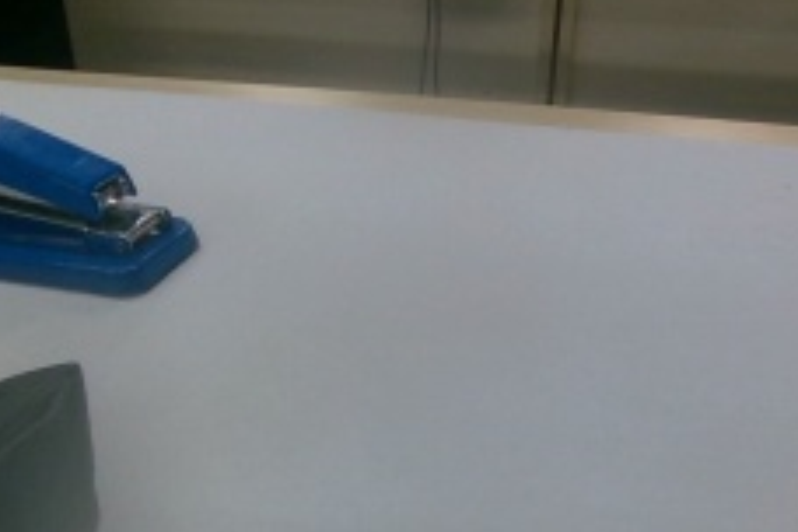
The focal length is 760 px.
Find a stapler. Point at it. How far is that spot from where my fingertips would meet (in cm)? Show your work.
Where the fingertips would meet: at (443, 382), depth ~ 11.2 cm
Stapler: at (15, 208), depth ~ 28.8 cm
Ahead = object depth - fingertip depth = 28.8 - 11.2 = 17.6 cm
Right of the fingertips ~ -14.9 cm
Down from the fingertips ~ -5.6 cm
Total distance = sqrt(ahead**2 + right**2 + down**2) = sqrt(17.6**2 + (-14.9)**2 + (-5.6)**2) = 23.7 cm
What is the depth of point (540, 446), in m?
0.204
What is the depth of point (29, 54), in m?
1.256
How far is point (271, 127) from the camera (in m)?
0.424
